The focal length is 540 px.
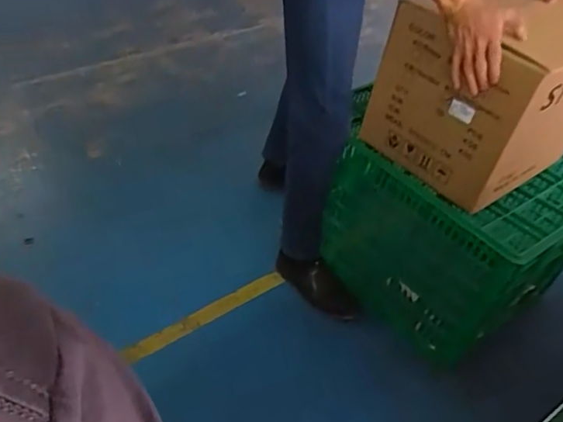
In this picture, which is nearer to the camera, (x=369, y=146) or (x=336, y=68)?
(x=336, y=68)

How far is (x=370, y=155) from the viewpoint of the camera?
1.329m

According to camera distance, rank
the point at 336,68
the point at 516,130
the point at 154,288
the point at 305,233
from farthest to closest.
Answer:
the point at 154,288, the point at 305,233, the point at 336,68, the point at 516,130

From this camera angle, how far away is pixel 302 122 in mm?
1333

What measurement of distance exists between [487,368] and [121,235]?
1.308 meters

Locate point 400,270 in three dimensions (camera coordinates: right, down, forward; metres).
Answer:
(0.295, 0.150, 1.375)

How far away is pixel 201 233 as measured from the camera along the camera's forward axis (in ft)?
6.693

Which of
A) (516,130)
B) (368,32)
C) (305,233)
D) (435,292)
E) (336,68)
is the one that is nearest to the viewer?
(516,130)

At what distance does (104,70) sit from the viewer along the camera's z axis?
7.329 feet

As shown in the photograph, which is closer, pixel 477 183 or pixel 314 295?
pixel 477 183

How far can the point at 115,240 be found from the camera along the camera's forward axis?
1.989 meters

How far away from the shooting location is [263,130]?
1.989 meters

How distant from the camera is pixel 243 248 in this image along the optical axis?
205.3 centimetres

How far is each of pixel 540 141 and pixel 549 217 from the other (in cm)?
16.2

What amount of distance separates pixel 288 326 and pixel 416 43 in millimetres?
715

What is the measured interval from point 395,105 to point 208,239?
40.95 inches

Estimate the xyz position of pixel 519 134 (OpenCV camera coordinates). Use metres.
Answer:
(0.442, -0.140, 1.080)

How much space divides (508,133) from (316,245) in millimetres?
564

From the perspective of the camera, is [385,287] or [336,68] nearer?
[336,68]

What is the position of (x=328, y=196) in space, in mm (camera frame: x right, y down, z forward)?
(119, -35, 1424)

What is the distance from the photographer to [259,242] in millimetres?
2035

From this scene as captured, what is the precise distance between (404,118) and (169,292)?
1294 millimetres

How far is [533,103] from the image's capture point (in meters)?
1.027
